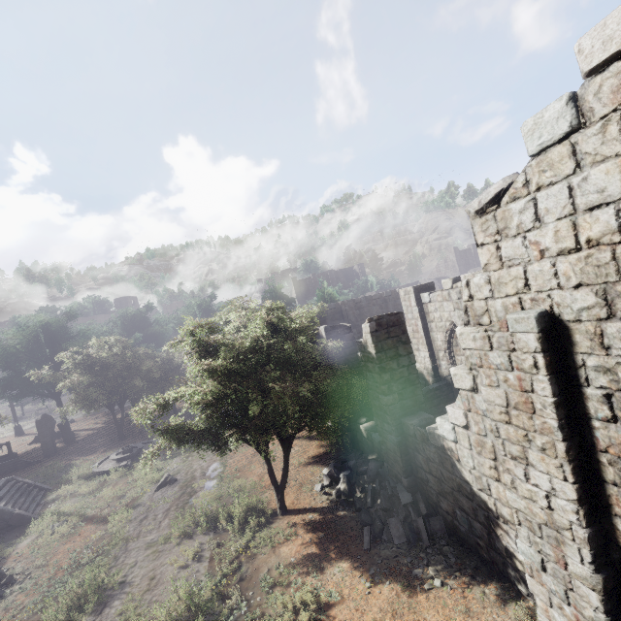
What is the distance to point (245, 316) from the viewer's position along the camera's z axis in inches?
599

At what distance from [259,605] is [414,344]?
40.4 ft

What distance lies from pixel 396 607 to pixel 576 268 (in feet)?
25.5

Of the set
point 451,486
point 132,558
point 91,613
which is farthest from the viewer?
point 132,558

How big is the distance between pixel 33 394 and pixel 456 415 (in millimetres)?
41525

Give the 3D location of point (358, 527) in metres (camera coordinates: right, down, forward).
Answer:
(1.49, 6.74, 9.66)

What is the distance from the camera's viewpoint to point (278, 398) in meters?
9.23

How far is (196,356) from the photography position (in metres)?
10.5

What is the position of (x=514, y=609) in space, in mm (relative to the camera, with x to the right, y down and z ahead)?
(4109, 6022, 6246)

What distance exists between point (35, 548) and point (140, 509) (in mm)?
3937

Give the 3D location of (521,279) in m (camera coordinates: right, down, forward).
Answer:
(3.34, -0.48, 4.91)

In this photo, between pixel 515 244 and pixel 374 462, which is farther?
pixel 374 462

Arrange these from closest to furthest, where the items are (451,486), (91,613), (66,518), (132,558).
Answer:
(451,486) → (91,613) → (132,558) → (66,518)

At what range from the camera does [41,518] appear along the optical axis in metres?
15.1

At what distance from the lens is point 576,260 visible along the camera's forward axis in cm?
413

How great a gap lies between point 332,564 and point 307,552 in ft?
3.22

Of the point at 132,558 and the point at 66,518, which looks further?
the point at 66,518

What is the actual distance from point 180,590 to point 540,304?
11.3m

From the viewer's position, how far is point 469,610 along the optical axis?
254 inches

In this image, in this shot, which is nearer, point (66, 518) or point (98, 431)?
point (66, 518)

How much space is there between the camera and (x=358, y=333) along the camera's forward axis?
2497 centimetres

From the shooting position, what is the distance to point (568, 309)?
14.4ft

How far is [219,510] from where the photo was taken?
459 inches
